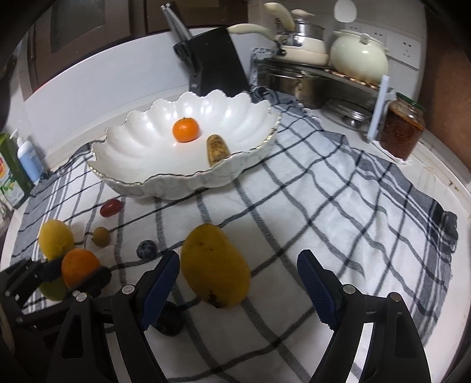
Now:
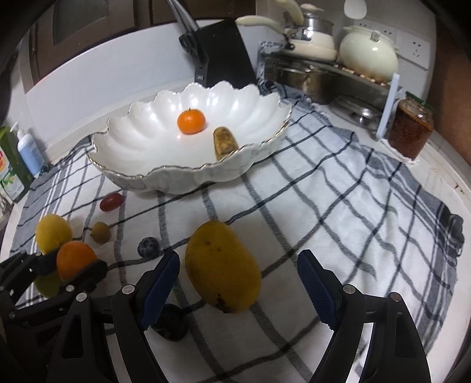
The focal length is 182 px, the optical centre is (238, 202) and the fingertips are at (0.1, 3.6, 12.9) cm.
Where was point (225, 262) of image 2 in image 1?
[216, 261]
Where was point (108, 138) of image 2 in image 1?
[106, 146]
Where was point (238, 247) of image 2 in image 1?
[229, 247]
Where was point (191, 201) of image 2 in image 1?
[186, 206]
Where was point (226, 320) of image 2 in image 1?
[219, 315]
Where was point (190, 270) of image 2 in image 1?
[185, 269]
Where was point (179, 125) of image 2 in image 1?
[174, 133]
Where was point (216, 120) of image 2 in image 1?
[210, 128]
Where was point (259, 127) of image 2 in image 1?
[251, 134]
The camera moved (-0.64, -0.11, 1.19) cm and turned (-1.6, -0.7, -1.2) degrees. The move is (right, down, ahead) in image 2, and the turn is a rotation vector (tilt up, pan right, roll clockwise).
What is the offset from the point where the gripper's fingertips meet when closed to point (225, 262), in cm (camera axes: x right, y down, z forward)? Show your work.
In image 1: (216, 261)
Lens distortion: small
Corrected for the turn = (216, 261) rotated by (1.6, 0.7, 1.2) degrees = (217, 255)
Disparity in x = 217 − 225 = -8 px, too small to triangulate
Estimated depth ≈ 11.6 cm
Right of the camera ≈ -0.9 cm
Down from the camera ≈ 4.0 cm
Offset = (right, down, depth) − fingertips = (-0.9, 4.0, 11.6) − (0.1, 3.6, 12.9) = (-1.0, 0.4, -1.3) cm
Between the fingers? yes
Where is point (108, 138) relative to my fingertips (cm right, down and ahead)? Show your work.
In image 1: (106, 146)
Lens distortion: too large to triangulate
Estimated depth ≈ 21.4 cm
Right of the camera ≈ -20.0 cm
Down from the camera ≈ -9.9 cm
Offset = (right, down, depth) − fingertips = (-20.0, -9.9, 21.4) − (0.1, 3.6, 12.9) = (-20.1, -13.5, 8.5) cm
Between the fingers? no
